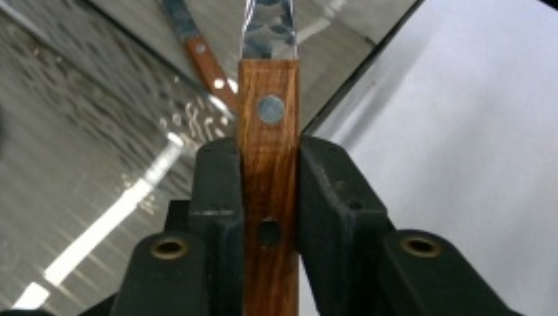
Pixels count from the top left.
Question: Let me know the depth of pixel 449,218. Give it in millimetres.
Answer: Approx. 287 mm

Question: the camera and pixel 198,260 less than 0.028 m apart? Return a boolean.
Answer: False

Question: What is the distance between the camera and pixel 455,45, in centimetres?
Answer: Approx. 34.1 cm

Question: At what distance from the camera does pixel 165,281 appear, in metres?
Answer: Approx. 0.060 m

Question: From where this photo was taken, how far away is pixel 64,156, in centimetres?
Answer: Approx. 24.3 cm

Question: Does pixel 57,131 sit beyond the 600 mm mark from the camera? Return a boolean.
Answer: False

